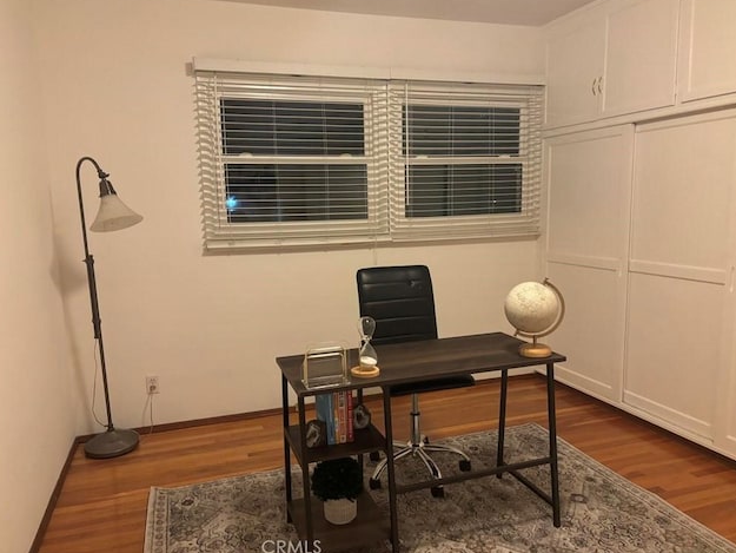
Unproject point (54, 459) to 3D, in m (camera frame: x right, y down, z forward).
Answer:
(-1.56, 0.91, 2.66)

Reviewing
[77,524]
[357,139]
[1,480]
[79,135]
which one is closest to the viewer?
[1,480]

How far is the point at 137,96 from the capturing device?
3132 millimetres

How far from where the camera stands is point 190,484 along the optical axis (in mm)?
2712

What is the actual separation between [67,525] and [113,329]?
46.8 inches

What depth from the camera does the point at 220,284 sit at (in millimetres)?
3429

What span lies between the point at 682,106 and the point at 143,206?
3.11 metres

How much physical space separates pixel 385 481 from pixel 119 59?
2.77m

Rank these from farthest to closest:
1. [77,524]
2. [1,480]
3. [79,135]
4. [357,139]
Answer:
[357,139] > [79,135] > [77,524] > [1,480]

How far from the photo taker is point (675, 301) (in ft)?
9.93

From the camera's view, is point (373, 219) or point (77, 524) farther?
point (373, 219)

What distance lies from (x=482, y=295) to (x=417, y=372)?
2.07m

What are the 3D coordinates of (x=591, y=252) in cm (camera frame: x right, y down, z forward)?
(152, -16, 364)

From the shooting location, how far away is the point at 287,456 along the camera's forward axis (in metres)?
2.37

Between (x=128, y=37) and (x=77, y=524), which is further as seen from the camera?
(x=128, y=37)

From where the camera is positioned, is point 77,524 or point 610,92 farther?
point 610,92

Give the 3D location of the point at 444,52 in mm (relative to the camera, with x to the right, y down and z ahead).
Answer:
(535, -1565, 3728)

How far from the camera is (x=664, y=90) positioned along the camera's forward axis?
2963 millimetres

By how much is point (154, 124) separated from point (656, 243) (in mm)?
3047

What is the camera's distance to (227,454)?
3.04 m

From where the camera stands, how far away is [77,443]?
3.19 metres

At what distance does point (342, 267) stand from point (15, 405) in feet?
6.74

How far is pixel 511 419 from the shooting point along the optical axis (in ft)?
11.4
